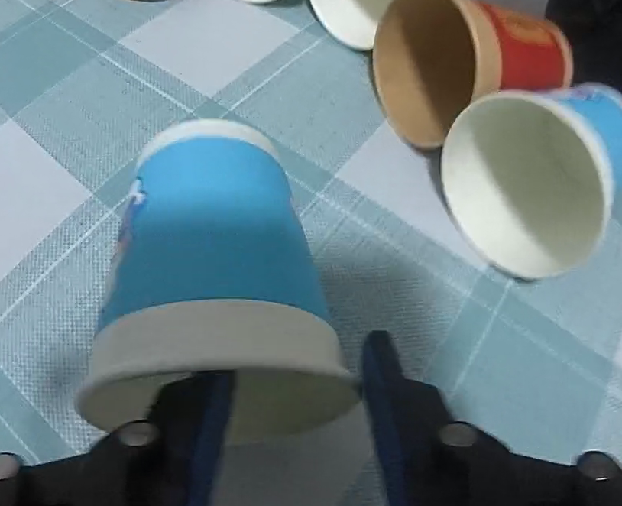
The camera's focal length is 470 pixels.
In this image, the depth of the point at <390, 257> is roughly 18.3 cm.
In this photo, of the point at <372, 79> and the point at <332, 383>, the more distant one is the point at <372, 79>.
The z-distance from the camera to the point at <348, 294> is 17.3 cm.
